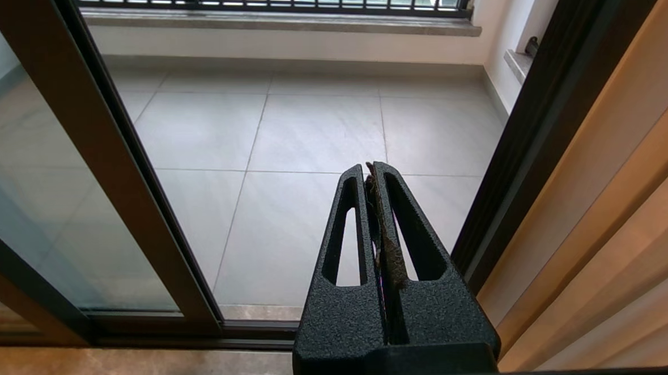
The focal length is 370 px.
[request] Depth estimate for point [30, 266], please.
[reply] 83.2 cm
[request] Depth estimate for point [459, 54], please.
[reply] 202.5 cm
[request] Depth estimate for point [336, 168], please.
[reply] 156.0 cm
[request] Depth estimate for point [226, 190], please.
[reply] 146.4 cm
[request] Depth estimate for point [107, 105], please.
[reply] 52.1 cm
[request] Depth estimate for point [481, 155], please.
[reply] 163.4 cm
